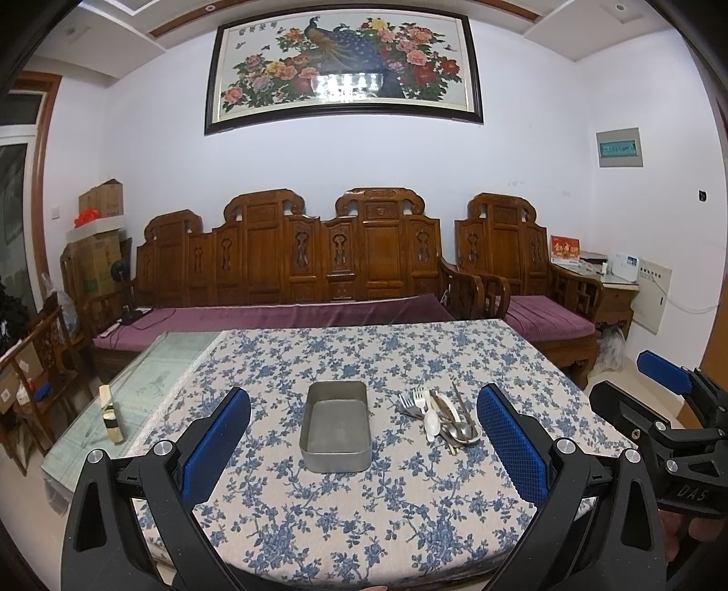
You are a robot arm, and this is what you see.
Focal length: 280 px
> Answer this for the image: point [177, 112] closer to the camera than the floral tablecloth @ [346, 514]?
no
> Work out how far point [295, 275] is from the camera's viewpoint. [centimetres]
It's about 158.3 centimetres away.
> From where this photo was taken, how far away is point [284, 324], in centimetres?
I'd estimate 128.7 centimetres.
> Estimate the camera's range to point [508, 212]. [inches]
That's 61.2 inches.
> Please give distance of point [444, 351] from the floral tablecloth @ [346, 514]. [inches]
Close to 22.3 inches.
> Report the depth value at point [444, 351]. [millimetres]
I'd say 803 millimetres.
